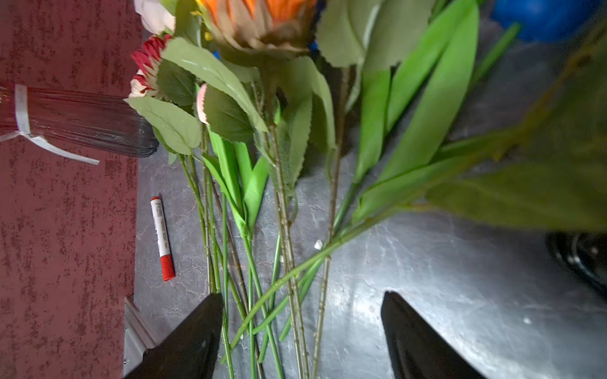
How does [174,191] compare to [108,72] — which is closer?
[174,191]

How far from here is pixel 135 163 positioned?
1.805 feet

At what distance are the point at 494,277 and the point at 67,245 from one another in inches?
27.72

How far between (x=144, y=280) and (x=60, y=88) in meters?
0.413

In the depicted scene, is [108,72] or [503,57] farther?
[108,72]

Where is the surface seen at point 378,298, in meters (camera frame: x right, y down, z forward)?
(0.058, 0.077, 0.155)

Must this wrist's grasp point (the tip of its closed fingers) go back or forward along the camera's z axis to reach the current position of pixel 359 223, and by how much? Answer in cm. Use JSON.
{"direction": "forward", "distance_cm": 6.4}

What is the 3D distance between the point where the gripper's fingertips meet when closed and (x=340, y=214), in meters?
0.088

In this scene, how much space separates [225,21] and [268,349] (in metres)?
0.270

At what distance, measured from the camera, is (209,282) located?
0.292 metres

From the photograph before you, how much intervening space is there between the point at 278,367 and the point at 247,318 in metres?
0.054

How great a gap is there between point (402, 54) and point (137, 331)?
665 millimetres

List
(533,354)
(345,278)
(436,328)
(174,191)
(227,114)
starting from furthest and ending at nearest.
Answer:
(174,191)
(227,114)
(345,278)
(436,328)
(533,354)

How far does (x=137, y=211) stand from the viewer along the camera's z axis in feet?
1.613

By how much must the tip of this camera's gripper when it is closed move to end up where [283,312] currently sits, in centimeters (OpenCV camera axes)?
(-1.7, 6.8, 11.8)

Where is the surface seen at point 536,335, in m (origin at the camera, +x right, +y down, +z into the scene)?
(0.120, 0.071, 0.107)

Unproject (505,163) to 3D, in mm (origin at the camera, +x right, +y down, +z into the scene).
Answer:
(111, -11, 114)

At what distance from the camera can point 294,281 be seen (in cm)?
17.6

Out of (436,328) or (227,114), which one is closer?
(436,328)

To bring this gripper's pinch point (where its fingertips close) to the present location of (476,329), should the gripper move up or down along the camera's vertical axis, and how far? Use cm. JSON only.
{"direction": "down", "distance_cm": 2.6}

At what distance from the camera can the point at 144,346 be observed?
43.9 cm

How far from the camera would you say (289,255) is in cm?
20.4

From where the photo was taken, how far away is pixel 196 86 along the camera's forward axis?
255mm

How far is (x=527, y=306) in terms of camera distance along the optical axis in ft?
0.359

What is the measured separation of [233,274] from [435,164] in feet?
0.792

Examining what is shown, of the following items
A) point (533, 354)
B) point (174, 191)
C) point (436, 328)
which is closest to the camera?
point (533, 354)

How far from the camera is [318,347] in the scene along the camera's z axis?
18.4cm
